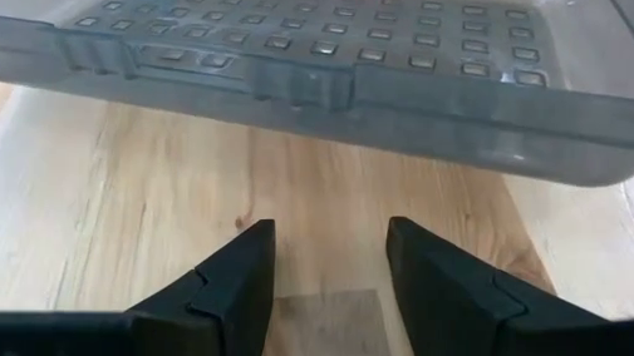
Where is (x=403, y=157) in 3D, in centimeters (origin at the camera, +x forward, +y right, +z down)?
(13.0, 2.7, -0.7)

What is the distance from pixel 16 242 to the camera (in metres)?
0.12

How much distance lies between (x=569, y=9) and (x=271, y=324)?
167mm

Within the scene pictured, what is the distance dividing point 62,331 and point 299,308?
7.4 cm

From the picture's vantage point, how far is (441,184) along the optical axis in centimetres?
12.4

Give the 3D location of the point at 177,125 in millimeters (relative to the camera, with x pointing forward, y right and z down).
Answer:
(141, -49, -18)

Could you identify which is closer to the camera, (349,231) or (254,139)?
(349,231)

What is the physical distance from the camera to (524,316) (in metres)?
0.06

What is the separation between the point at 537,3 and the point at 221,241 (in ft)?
0.55

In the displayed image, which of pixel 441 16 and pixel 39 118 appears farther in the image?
pixel 441 16

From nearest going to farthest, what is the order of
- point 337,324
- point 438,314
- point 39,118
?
point 438,314 → point 337,324 → point 39,118

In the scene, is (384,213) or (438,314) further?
(384,213)

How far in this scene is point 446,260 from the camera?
8.1 centimetres

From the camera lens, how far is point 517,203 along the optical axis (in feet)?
0.39

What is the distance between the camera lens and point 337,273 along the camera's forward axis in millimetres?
108

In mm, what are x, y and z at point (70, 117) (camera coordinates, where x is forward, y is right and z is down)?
(145, -91, -23)

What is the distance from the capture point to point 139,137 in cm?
13.8

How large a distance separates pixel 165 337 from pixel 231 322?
0.080ft

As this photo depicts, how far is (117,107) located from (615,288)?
16.4 cm

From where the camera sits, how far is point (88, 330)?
0.03 meters

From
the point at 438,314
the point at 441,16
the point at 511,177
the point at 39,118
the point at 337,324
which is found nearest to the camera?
the point at 438,314

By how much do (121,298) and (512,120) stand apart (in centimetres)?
10.6

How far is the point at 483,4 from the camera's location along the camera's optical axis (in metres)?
0.18
